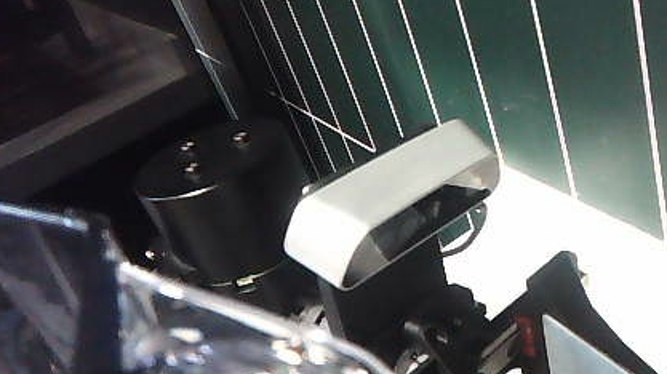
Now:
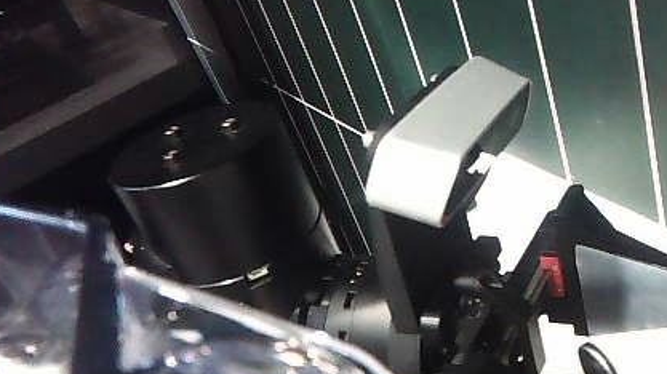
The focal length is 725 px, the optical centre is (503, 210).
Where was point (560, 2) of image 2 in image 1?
[567, 22]
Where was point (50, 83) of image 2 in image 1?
[60, 95]
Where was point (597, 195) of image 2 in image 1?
[602, 213]
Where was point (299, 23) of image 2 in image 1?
[308, 38]
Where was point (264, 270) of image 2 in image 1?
moved
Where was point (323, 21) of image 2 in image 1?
[332, 37]
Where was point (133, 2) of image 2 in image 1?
[144, 15]
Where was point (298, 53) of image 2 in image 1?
[306, 67]
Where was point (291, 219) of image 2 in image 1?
moved
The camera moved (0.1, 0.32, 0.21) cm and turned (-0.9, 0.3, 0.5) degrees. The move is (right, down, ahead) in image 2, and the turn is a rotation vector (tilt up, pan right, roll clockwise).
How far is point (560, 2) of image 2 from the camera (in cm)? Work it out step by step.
In image 1: (567, 22)
Lens distortion: small
With the camera's turn undone = (567, 22) rotated by (0.9, -0.3, -0.5) degrees = (562, 9)
Parallax in y = 9 - 2 = 7 px, too small to triangulate
Depth by eye ≈ 37.3 cm
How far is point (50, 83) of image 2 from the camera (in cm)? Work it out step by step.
In image 1: (60, 95)
Lens distortion: small
With the camera's turn undone = (60, 95) rotated by (0.9, -0.3, -0.5) degrees = (53, 87)
Parallax in y = 87 - 83 = 4 px, too small to triangulate
Depth by eye ≈ 91.1 cm
